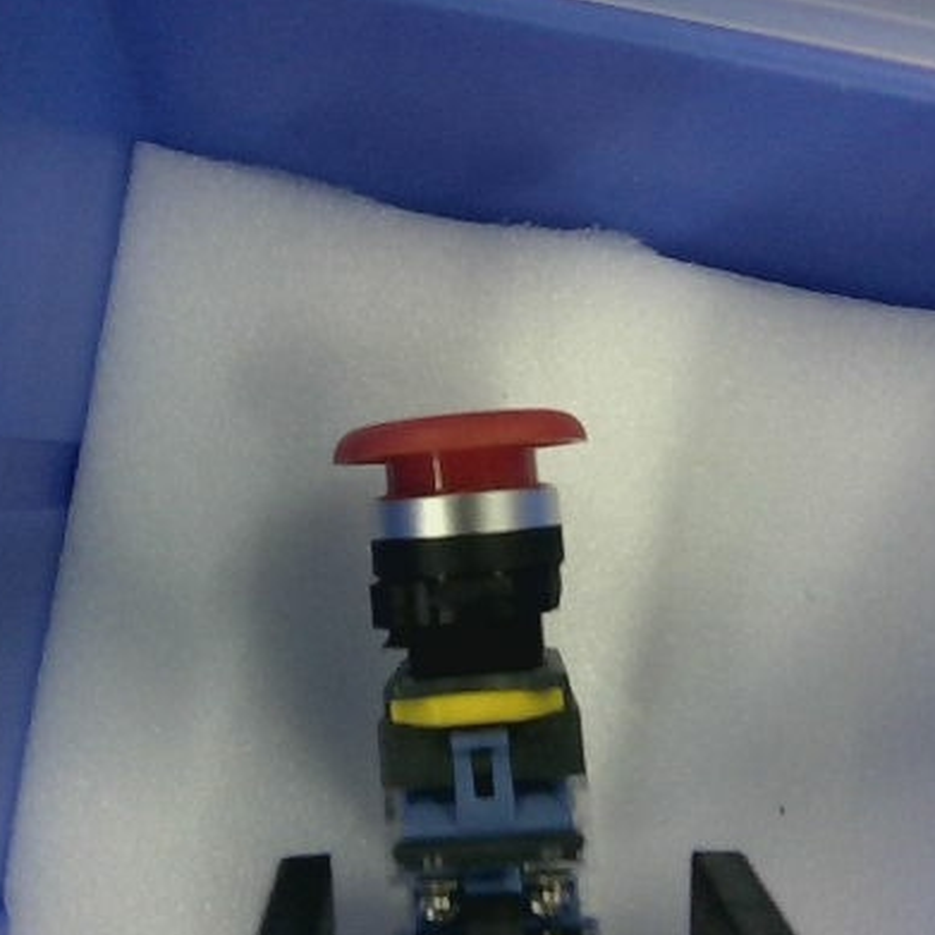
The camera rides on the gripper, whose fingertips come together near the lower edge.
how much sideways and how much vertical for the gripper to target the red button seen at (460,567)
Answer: 0.7cm left, 5.0cm up
